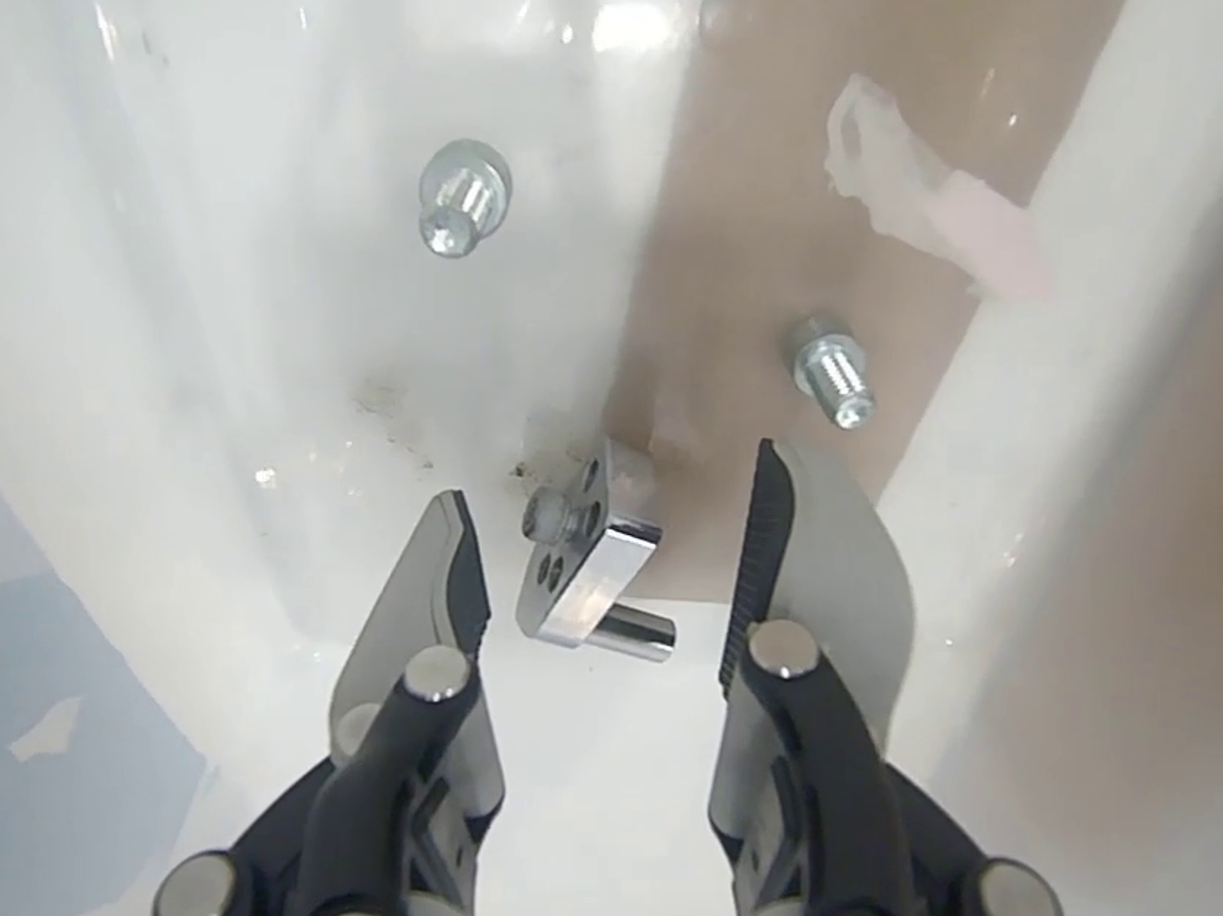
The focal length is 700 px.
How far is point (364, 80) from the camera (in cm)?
9.1
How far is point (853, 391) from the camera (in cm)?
12.3
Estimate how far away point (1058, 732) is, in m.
0.166
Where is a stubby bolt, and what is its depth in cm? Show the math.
Location: (829, 361)
Edges: (794, 328), (873, 412)
Apparent size = √((873 - 794)² + (412 - 328)²) = 115 px
Physical size ≈ 2.0 cm
Distance = focal length × physical size / apparent size = 700 × 2.0 / 115 = 12.2 cm
